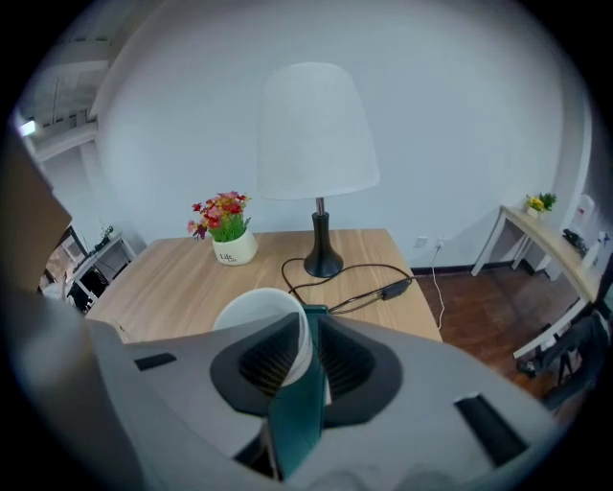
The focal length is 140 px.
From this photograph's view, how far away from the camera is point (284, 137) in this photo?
0.475 ft

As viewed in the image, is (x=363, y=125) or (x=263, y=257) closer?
(x=363, y=125)

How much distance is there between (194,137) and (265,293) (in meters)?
1.156

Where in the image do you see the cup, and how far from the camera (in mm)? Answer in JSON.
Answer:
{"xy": [251, 312], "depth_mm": 130}

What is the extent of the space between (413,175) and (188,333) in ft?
3.879

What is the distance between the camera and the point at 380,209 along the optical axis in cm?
82.8

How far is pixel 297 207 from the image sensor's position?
0.840 m

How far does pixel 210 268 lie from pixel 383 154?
0.963m

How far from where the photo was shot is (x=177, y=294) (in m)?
0.307

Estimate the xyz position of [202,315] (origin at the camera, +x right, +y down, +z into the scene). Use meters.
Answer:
(-0.238, 0.159, 0.263)

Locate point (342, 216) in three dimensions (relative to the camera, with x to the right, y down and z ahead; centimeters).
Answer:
(21.6, -17.9, 87.2)

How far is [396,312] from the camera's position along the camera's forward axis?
228mm

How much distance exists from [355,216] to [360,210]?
1.83 inches

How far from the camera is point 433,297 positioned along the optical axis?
2.969 feet

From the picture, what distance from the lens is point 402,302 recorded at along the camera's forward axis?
0.785 ft

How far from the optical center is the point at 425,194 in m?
0.748

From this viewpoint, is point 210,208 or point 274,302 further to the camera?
point 210,208

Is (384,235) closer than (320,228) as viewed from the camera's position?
No
